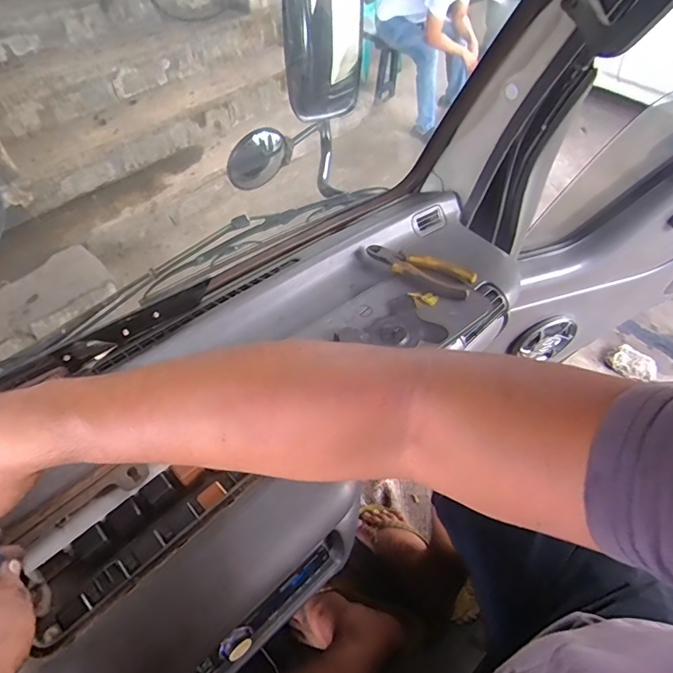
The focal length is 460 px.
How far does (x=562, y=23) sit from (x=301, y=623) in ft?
3.375

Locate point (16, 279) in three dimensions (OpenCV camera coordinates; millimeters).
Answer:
(-1507, -269, 2150)

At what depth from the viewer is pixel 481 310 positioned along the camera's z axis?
59.0cm

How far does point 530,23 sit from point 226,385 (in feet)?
1.783

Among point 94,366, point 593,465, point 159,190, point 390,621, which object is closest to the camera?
point 593,465

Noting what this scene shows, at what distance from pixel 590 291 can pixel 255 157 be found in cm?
79.2

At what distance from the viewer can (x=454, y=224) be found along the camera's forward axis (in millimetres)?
740

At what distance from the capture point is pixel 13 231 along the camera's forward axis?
2.263 meters

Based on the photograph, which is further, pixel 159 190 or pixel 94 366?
pixel 159 190

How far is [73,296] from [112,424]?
81.88 inches

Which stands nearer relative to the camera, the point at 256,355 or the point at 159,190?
the point at 256,355

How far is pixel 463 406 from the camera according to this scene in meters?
0.244

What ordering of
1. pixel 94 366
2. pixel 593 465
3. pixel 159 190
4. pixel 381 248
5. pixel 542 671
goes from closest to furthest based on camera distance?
1. pixel 593 465
2. pixel 542 671
3. pixel 94 366
4. pixel 381 248
5. pixel 159 190

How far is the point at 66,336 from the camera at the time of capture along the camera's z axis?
56.9 centimetres

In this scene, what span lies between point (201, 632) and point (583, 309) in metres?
1.066

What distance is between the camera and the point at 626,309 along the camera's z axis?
3.901 feet

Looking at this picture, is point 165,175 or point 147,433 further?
point 165,175

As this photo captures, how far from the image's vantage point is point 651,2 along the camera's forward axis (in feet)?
1.301

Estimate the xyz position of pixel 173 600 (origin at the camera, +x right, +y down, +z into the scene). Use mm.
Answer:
(-144, 232, 409)

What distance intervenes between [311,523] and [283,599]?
0.322ft

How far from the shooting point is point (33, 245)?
89.40 inches

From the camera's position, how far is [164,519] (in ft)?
1.571

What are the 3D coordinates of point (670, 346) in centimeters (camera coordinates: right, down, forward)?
(153.9, 4.2, 212.4)
